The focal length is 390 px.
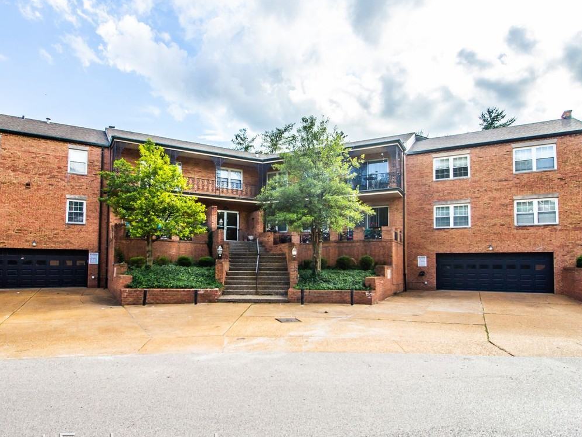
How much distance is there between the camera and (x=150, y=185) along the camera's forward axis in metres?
16.1

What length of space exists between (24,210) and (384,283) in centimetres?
1702

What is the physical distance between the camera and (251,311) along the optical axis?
1260 cm

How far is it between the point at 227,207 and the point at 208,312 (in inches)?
474

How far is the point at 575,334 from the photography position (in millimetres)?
9542

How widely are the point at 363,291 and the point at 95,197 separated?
14187 mm

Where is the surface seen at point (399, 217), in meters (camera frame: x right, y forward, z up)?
(5.84, 21.56, 0.03)

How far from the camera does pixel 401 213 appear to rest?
21613mm

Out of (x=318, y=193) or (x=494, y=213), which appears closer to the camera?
(x=318, y=193)

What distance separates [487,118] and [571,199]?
26.4 meters

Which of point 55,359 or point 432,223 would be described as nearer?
point 55,359

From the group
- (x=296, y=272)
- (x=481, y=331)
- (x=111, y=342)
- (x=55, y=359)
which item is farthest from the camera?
(x=296, y=272)

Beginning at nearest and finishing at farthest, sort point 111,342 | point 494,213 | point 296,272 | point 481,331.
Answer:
1. point 111,342
2. point 481,331
3. point 296,272
4. point 494,213

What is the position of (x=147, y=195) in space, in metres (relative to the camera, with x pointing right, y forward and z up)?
(-5.74, 15.38, 0.91)

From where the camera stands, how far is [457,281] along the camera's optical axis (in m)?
20.6

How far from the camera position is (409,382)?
5540 millimetres

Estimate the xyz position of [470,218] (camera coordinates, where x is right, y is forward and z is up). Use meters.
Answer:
(9.12, 20.45, 0.00)

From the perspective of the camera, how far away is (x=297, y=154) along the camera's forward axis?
55.1ft

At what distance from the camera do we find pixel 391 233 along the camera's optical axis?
19.0 metres

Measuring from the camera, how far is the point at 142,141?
798 inches

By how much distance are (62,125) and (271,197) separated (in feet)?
44.1

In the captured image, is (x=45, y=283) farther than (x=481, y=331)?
Yes

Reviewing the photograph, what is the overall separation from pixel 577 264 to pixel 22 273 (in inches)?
994
